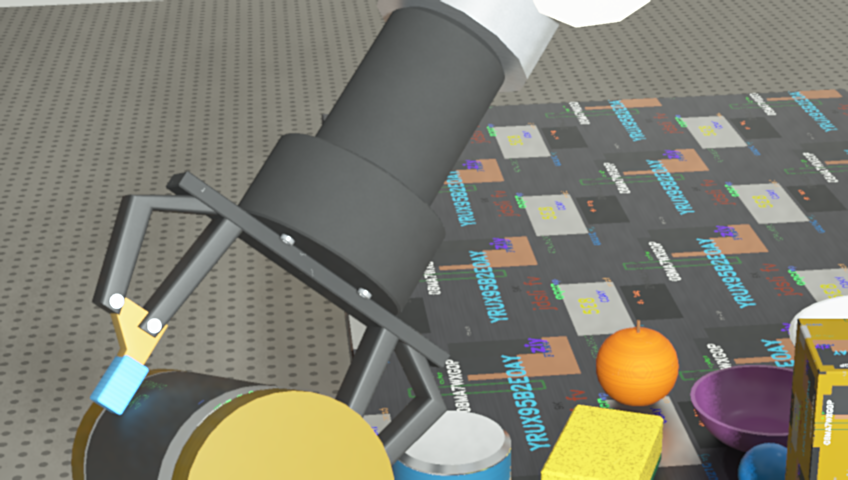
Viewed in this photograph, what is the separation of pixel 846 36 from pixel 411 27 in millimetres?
4379

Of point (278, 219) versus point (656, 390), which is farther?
point (656, 390)

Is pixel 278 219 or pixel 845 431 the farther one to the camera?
pixel 845 431

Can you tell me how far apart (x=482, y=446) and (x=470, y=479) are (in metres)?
0.026

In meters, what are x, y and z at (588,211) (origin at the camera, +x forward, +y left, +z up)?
(1.647, -0.163, 0.028)

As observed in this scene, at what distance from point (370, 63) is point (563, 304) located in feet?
2.893

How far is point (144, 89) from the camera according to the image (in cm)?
442.0

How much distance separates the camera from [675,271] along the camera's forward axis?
1509 millimetres

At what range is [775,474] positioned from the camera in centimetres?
111.9

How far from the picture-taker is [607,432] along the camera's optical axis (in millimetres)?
1171

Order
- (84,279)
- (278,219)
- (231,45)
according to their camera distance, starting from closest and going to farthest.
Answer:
1. (278,219)
2. (84,279)
3. (231,45)

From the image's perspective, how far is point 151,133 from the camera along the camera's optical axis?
4.090 metres

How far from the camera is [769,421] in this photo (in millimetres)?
1244

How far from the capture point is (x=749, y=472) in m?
1.127

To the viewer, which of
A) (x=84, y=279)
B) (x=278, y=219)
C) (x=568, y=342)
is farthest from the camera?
(x=84, y=279)

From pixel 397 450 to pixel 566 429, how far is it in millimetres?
602

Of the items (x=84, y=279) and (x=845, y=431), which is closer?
(x=845, y=431)

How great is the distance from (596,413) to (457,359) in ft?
0.618

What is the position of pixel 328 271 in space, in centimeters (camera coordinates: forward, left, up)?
(57.5, 3.3, -1.1)

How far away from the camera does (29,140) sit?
405.8cm

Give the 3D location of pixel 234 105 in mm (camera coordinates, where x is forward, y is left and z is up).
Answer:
(4280, 488, 347)

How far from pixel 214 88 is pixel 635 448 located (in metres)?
3.386

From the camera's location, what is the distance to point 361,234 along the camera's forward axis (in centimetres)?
55.3
